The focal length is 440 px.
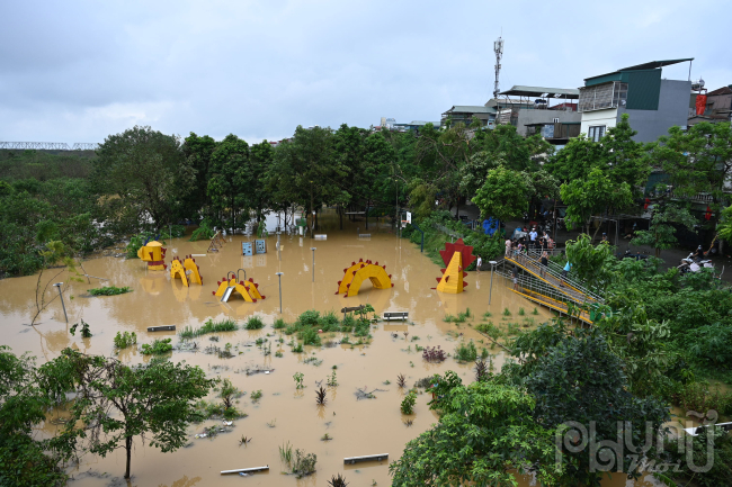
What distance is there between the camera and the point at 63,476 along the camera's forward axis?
693cm

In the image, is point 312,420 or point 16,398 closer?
point 16,398

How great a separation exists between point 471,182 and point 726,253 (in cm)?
1244

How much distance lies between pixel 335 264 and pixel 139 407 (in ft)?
58.6

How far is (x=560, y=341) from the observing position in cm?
707

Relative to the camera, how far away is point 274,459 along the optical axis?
29.3ft

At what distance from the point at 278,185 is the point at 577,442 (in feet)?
85.4

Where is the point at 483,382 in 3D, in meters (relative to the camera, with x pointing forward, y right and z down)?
(6.85, 1.82, 2.16)

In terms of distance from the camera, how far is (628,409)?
653 centimetres

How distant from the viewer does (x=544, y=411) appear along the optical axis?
21.0ft

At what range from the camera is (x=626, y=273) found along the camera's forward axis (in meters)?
16.8

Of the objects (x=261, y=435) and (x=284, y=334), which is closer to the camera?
(x=261, y=435)

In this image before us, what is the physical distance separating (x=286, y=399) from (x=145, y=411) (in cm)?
426

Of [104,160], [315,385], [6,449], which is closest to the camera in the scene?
[6,449]

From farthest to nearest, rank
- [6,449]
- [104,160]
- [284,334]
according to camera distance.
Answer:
[104,160], [284,334], [6,449]

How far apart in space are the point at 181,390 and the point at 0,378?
292cm

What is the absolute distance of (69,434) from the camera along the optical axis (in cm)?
684

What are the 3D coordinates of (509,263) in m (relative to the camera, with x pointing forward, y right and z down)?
(22.59, 7.31, 1.03)

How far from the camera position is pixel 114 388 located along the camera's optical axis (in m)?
7.25

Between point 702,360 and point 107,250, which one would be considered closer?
point 702,360

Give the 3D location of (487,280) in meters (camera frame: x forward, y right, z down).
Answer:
(21.48, 5.86, 1.80)

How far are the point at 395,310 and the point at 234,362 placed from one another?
6.98 meters

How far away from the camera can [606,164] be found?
856 inches
